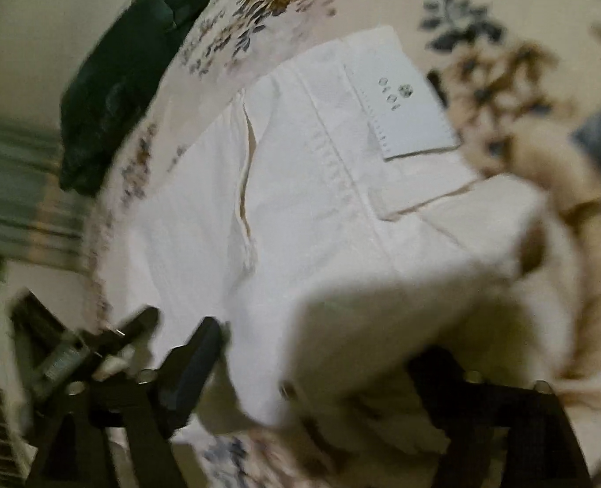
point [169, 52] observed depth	820 mm
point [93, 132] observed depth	855 mm
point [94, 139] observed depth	877 mm
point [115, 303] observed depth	557 mm
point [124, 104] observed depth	834 mm
